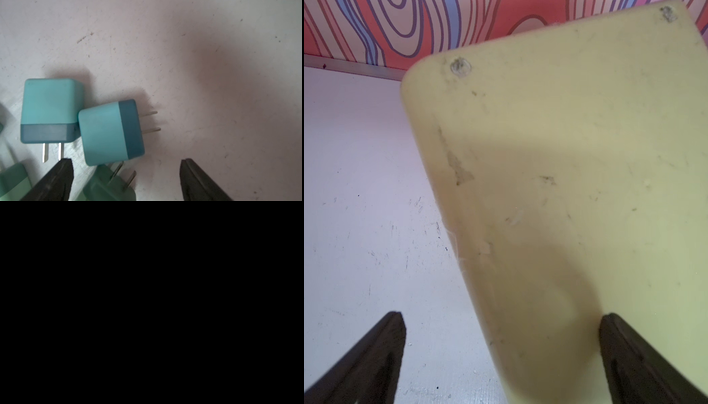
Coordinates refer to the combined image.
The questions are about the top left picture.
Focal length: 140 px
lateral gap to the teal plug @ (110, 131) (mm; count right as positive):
-15
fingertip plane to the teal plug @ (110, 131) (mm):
15
